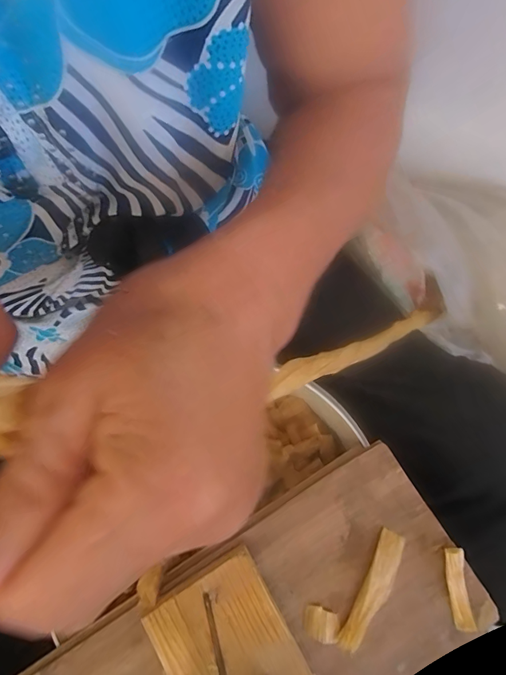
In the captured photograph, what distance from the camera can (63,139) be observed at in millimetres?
164

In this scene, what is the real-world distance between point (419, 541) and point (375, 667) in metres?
0.097

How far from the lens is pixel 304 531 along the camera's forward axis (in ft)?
1.054

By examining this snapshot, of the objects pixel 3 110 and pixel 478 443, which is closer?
pixel 3 110

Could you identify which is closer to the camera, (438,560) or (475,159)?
(438,560)

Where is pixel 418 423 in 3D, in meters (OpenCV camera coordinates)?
(0.151, 0.078, 0.362)

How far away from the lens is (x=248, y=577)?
296 millimetres

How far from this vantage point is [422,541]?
321mm

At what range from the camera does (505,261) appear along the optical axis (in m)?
0.372

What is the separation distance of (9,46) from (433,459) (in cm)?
38.9

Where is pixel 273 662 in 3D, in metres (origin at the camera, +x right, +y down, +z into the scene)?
(0.014, 0.230, 0.282)

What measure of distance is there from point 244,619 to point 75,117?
32.7 cm

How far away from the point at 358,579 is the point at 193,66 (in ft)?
1.161

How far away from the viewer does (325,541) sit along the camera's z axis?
12.56 inches

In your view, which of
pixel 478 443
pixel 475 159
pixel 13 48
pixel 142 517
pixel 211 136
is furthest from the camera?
pixel 475 159

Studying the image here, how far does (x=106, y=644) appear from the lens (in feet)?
0.987

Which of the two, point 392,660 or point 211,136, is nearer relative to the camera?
point 211,136

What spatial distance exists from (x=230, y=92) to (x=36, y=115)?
8.3 cm

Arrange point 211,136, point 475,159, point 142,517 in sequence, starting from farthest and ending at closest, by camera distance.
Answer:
point 475,159 → point 211,136 → point 142,517

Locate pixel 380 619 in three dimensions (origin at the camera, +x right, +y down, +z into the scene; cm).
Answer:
(9.9, 21.8, 30.8)

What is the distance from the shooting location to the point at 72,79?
5.72 inches

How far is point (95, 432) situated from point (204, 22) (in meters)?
0.159

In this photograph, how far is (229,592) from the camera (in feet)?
0.961
